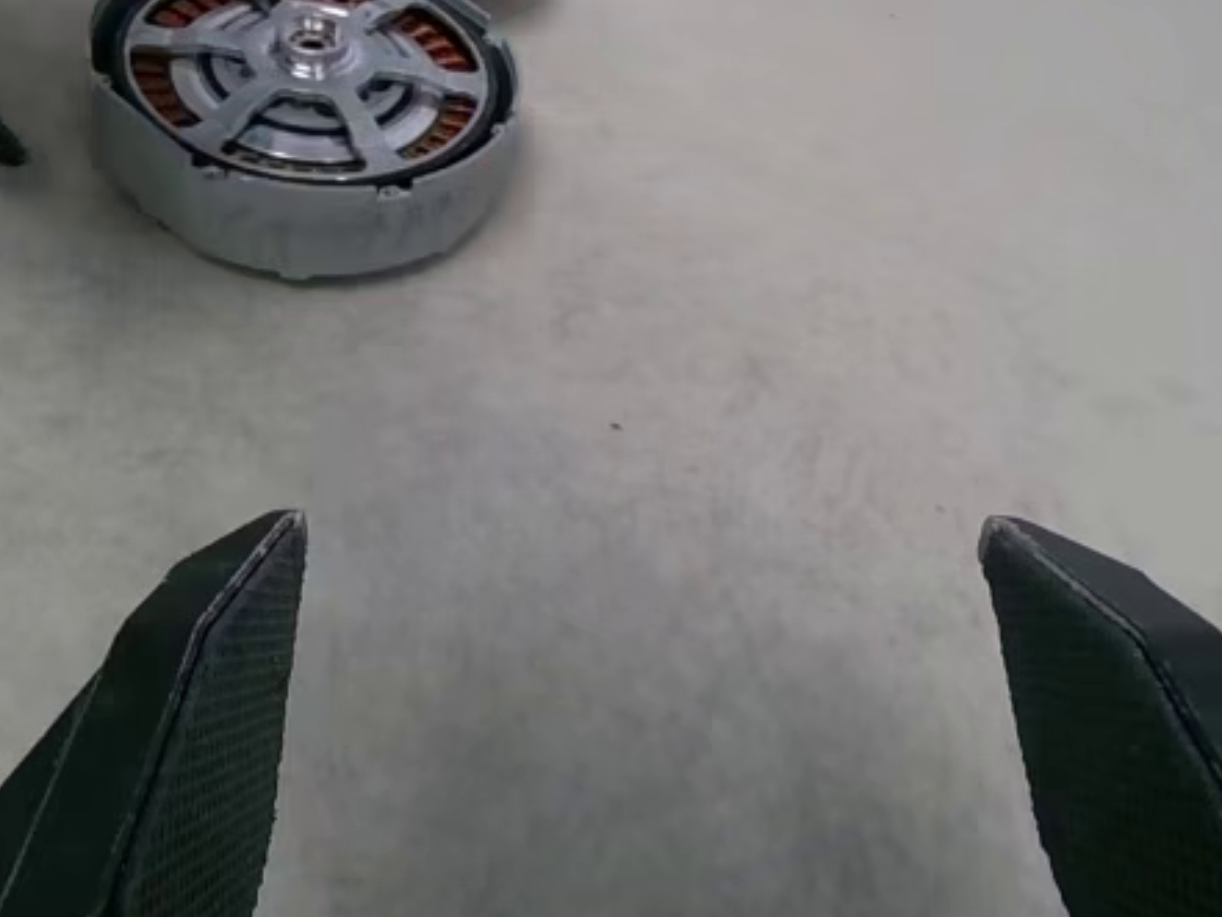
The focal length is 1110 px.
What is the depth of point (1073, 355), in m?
0.249
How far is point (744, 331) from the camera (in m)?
0.236
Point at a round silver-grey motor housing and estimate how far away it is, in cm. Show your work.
Pixel: (308, 139)
Endpoints: (96, 91), (511, 140)
Size in pixels = √((511 - 96)² + (140 - 91)²) = 418 px
Real size ≈ 8.1 cm
Depth = focal length · real size / size in pixels = 1110 · 8.1 / 418 = 21.5 cm
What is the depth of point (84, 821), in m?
0.066
